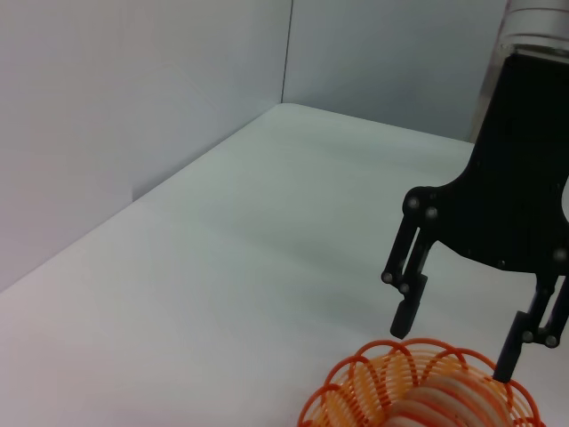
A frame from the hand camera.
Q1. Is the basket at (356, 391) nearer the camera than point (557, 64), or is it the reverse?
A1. The closer one is point (557, 64).

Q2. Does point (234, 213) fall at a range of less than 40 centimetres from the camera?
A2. no

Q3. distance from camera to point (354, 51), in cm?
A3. It's roughly 84.7 centimetres from the lens.

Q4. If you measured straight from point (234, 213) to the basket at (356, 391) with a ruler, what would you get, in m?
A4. About 0.275 metres apart.

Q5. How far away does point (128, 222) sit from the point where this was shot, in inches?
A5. Depth: 21.1 inches.

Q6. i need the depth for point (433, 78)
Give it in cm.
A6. Around 85.1 centimetres.

